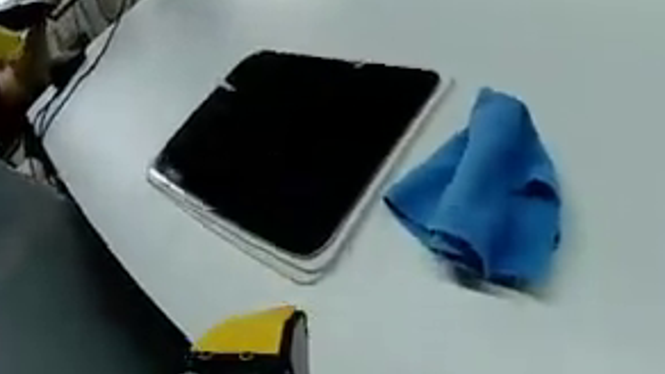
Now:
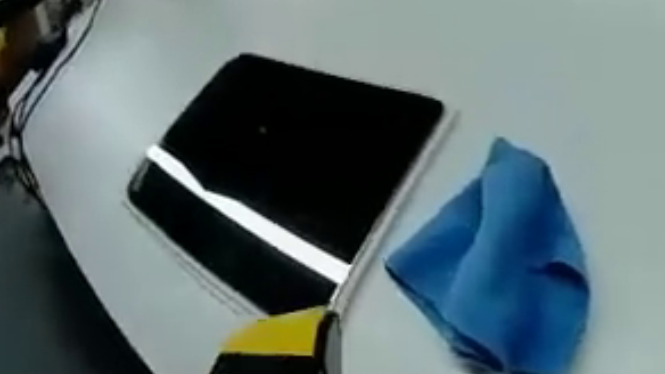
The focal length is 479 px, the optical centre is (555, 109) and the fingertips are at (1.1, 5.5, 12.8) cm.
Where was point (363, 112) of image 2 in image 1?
[367, 88]
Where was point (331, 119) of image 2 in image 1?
[339, 95]
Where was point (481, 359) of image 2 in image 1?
[464, 258]
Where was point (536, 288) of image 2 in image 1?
[514, 204]
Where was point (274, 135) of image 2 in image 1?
[287, 112]
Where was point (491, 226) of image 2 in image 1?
[475, 154]
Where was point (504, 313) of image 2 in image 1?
[485, 219]
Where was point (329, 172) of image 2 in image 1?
[336, 135]
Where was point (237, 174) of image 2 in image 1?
[253, 144]
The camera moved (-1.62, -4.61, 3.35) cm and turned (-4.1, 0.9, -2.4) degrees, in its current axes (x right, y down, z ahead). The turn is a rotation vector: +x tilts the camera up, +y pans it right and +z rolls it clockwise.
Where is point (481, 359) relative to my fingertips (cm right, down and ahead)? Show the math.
Same point in image 1: (464, 258)
Lens distortion: too large to triangulate
Depth ≈ 16.8 cm
Right of the camera ≈ -2.9 cm
Down from the camera ≈ 9.8 cm
Offset = (right, down, depth) - fingertips = (-2.9, 9.8, 16.8) - (1.1, 5.5, 12.8) = (-4.0, 4.3, 4.0) cm
Between the fingers? no
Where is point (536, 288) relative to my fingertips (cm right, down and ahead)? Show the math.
Same point in image 1: (514, 204)
Lens distortion: small
Corrected for the turn = (514, 204) rotated by (4.1, -0.9, 2.4) degrees = (504, 167)
Shift in y = 167 - 288 = -121 px
Pixels from centre = 167 - 109 = 58 px
Depth = (focal length · move down - pixels from centre · move ahead) / shift = (479 · (-4.61) - 58 · 3.35) / (-121) = (-2208.19 - 194.3) / (-121) = -2402.49 / (-121) = 19.9 cm
Right of the camera ≈ -0.8 cm
Down from the camera ≈ 7.8 cm
Offset = (right, down, depth) - fingertips = (-0.8, 7.8, 19.9) - (1.1, 5.5, 12.8) = (-1.9, 2.3, 7.1) cm
Between the fingers? no
